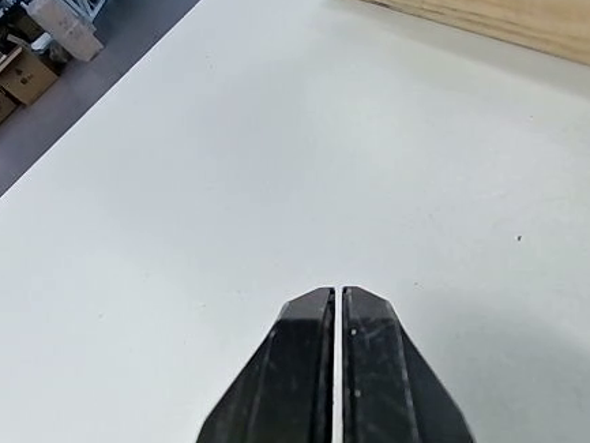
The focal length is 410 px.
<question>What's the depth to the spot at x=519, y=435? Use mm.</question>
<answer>About 74 millimetres from the camera.</answer>
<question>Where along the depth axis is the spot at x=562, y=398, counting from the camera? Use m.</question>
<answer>Roughly 0.074 metres from the viewpoint.</answer>
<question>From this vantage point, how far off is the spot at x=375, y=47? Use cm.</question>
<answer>Close to 19.2 centimetres.</answer>
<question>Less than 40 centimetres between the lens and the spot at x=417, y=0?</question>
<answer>Yes</answer>
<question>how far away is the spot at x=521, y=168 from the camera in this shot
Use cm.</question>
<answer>11.3 centimetres or so.</answer>
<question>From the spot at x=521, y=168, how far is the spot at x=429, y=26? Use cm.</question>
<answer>It comes to 9.3 centimetres.</answer>
